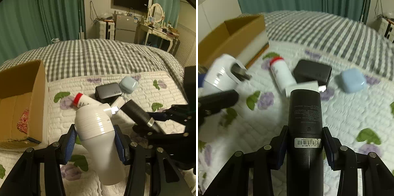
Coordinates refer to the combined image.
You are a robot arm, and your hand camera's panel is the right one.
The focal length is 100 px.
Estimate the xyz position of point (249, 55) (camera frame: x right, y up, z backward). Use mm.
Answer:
(-117, 107, -215)

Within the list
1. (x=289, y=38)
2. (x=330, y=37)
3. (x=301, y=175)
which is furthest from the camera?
(x=289, y=38)

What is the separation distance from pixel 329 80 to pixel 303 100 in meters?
0.10

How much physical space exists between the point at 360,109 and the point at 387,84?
0.10 meters

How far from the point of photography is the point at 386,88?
0.15 metres

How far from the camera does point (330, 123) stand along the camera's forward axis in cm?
15.1

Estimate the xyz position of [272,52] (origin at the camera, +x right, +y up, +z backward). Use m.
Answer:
(-0.065, 0.122, -0.249)

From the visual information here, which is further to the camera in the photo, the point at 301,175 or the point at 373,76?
the point at 373,76

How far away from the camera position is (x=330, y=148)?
0.07 m

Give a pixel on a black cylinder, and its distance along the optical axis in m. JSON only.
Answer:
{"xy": [305, 110], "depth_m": 0.109}

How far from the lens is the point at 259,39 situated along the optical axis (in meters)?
0.21

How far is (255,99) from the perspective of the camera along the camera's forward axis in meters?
0.20

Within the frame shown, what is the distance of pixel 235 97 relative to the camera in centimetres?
9.1

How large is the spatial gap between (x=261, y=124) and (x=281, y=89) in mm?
73

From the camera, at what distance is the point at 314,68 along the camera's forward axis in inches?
6.85

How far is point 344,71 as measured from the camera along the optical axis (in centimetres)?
17.6

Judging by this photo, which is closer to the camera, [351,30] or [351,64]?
[351,64]

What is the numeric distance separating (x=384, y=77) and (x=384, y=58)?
0.06 m
